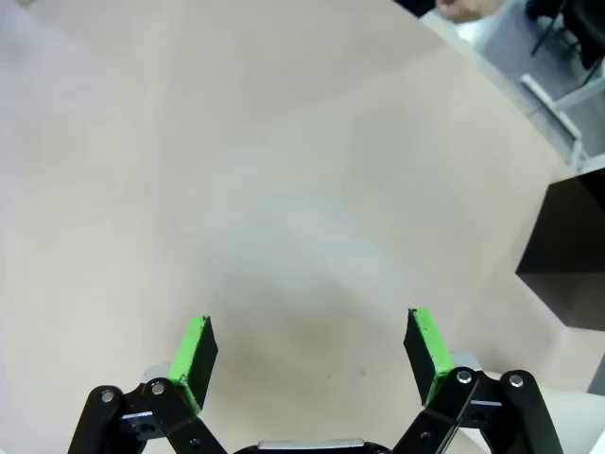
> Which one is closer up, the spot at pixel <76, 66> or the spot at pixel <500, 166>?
It looks like the spot at pixel <76, 66> is nearer.
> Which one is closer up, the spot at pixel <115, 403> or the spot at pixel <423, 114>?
It looks like the spot at pixel <115, 403> is nearer.
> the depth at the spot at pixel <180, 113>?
Looks like 24.9cm.
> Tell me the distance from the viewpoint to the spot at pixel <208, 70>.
Depth: 25.5cm.
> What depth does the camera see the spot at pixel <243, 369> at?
About 23.9cm from the camera.
